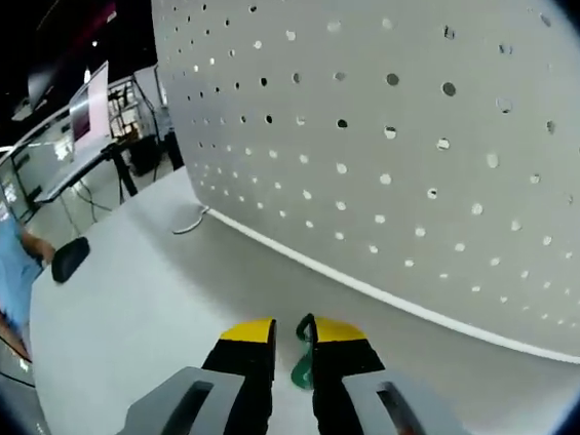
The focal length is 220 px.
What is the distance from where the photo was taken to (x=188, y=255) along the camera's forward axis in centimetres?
22.0

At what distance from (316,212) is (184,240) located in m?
0.18

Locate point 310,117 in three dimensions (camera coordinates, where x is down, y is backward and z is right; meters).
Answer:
(-0.056, -0.112, 0.011)

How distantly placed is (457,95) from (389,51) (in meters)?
0.03

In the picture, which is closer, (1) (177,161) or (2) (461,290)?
(2) (461,290)

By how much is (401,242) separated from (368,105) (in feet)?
0.27

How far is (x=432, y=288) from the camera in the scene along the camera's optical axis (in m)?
0.12

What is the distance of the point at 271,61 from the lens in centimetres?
10.2

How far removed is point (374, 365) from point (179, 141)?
279 mm

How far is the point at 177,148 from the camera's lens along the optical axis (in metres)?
2.19

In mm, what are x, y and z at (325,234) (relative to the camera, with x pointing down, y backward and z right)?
(12, -158, 26)

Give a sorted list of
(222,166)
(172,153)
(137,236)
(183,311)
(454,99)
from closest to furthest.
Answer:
(454,99) → (183,311) → (222,166) → (137,236) → (172,153)

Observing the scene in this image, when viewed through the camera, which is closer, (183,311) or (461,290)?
(461,290)

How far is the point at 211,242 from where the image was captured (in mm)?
235

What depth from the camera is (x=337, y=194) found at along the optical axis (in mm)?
131

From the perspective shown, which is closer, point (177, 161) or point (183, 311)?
point (183, 311)

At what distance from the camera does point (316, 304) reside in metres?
0.16

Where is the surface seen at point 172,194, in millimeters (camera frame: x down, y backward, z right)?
(-41, -345, -207)

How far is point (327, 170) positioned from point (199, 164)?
0.16 meters

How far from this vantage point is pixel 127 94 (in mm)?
2381

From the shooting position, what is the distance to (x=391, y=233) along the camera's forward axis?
12.0cm

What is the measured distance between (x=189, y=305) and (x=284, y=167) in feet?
0.47

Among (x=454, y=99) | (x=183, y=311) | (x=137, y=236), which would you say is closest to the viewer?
(x=454, y=99)
